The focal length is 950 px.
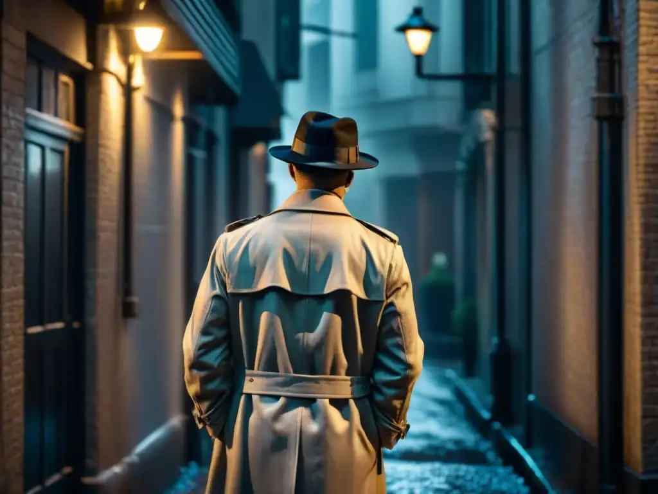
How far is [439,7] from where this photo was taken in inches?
896

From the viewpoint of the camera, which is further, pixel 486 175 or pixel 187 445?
pixel 486 175

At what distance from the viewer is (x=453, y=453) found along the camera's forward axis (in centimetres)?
1034

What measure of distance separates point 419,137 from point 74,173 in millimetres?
17830

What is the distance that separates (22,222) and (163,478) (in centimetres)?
354

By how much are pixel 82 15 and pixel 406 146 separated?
1842cm

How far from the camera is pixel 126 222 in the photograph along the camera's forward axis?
23.6ft

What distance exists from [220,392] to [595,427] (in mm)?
4555

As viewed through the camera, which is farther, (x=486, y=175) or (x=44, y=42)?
(x=486, y=175)

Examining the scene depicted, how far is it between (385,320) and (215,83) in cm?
602

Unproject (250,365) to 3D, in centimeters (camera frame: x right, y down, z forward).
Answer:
(-32, 48, 386)

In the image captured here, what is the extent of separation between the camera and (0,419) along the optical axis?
503 centimetres

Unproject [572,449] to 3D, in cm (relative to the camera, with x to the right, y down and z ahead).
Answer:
(209, 174, 820)

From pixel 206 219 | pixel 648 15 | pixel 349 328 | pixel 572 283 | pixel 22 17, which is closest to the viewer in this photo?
pixel 349 328

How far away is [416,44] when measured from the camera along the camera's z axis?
38.7 ft

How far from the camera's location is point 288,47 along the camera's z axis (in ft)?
56.2

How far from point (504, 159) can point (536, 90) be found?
138 centimetres

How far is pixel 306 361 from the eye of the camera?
149 inches

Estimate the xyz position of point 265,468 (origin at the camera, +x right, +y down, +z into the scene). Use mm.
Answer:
(-255, 883, 3803)

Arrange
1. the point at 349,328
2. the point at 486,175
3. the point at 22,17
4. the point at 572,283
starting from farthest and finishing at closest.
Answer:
the point at 486,175 > the point at 572,283 > the point at 22,17 > the point at 349,328

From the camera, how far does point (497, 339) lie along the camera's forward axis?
11.4 meters

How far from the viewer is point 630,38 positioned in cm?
653

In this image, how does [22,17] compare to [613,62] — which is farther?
[613,62]
